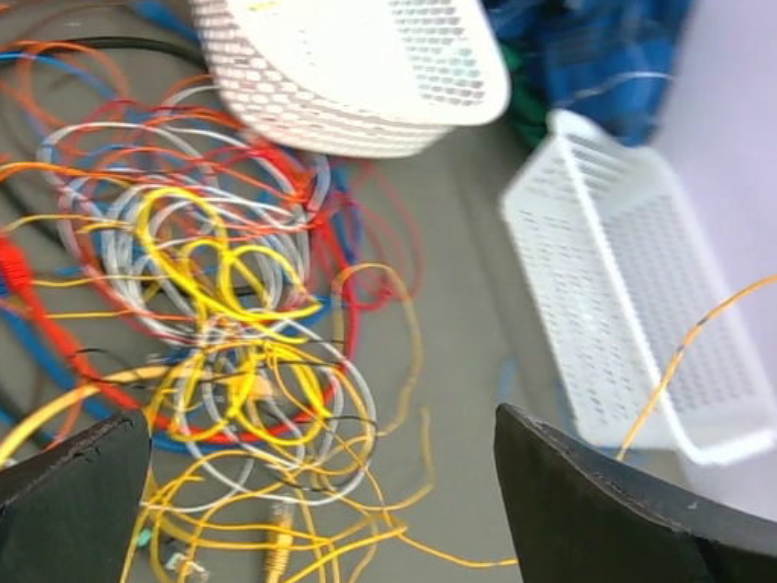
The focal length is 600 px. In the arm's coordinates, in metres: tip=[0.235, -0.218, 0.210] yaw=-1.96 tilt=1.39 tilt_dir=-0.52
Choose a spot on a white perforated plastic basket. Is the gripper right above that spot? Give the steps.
White perforated plastic basket: pixel (339, 99)
Where the gripper would land: (93, 532)
Gap right in the picture: about 0.081 m
Gap up in the picture: about 0.259 m
Picture right, in the arm's axes = (cos(yaw), sin(yaw)) = (cos(-1.96), sin(-1.96)) = (-0.379, -0.925)
Picture up, in the arm's axes = (-sin(yaw), cos(yaw)) = (0.925, -0.379)
Move = gap right * picture right + gap up * picture up = 0.081 * (-0.379, -0.925) + 0.259 * (0.925, -0.379) = (0.209, -0.173) m
Target = tip + move = (0.235, -0.218) + (0.209, -0.173) = (0.444, -0.391) m
Length of the move = sqrt(0.209^2 + (-0.173)^2) = 0.271 m
Lined up (within 0.02 m)? 0.271 >= 0.02, so no
